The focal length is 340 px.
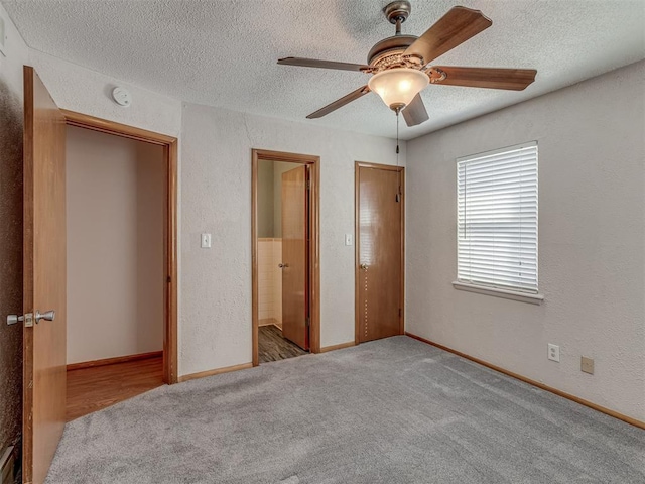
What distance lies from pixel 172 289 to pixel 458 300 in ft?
8.98

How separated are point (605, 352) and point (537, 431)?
0.78 metres

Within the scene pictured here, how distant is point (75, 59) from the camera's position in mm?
2205

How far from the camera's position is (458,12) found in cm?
115

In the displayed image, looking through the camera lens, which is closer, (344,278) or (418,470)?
(418,470)

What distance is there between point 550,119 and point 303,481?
304 centimetres

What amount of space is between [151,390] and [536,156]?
366 cm

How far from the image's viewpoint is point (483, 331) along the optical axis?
10.7ft

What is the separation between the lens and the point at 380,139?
399cm

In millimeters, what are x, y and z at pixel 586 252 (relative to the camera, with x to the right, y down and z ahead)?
(1919, 77, 2500)

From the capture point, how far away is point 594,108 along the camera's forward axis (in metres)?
2.44

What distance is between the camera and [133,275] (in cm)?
348

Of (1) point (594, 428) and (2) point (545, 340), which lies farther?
(2) point (545, 340)

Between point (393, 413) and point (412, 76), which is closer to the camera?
point (412, 76)

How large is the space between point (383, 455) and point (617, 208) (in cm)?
222

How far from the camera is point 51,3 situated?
1660 millimetres

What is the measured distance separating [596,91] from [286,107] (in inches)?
91.6

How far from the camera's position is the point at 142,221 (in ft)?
11.5

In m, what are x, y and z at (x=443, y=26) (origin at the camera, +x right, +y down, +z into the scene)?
(0.44, -0.77, 1.23)

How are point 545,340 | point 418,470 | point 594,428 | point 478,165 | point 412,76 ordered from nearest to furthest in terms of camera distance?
point 412,76 → point 418,470 → point 594,428 → point 545,340 → point 478,165

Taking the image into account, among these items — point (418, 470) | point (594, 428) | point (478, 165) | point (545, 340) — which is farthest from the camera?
point (478, 165)

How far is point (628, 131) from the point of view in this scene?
7.46 feet

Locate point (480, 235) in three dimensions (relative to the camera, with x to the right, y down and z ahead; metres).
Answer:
(1.52, -0.06, 3.32)
